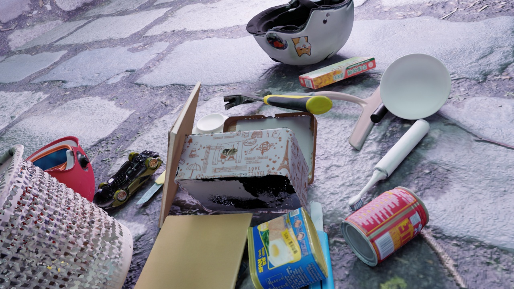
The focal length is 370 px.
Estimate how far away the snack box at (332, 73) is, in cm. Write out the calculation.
Edge pixels: (301, 84), (374, 59)
Real span across the line of sight ≈ 17.7 cm
Span in pixels = sqrt((374 - 301)^2 + (84 - 59)^2) = 77 px
Distance from the camera = focal length * real span / span in pixels = 370 * 17.7 / 77 = 85.1 cm
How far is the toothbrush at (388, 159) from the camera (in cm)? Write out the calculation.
Edge pixels: (426, 120), (350, 206)
Real span across the line of sight ≈ 18.3 cm
Span in pixels = sqrt((426 - 350)^2 + (206 - 120)^2) = 115 px
Distance from the camera = focal length * real span / span in pixels = 370 * 18.3 / 115 = 58.9 cm
